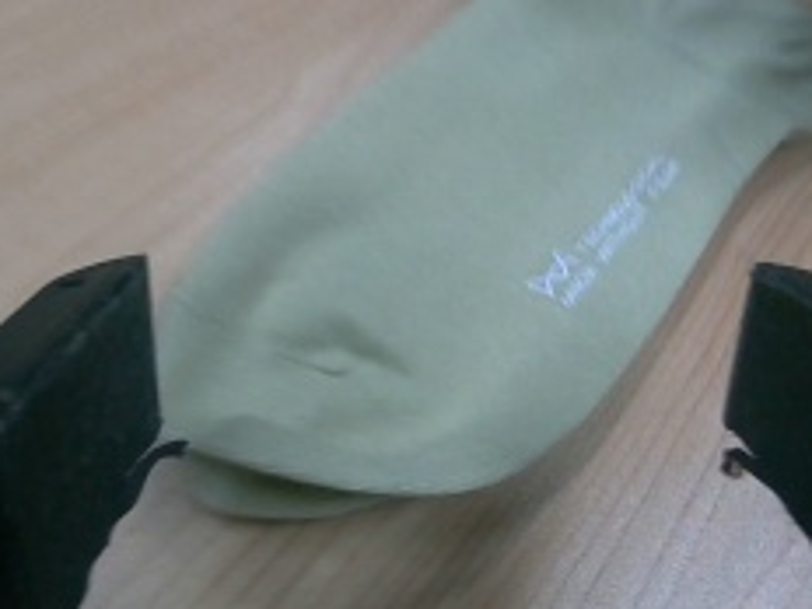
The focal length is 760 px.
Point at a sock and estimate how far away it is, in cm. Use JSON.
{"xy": [421, 295], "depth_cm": 15.3}
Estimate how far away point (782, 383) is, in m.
0.087
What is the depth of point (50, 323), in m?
0.079
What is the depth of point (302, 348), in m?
0.145
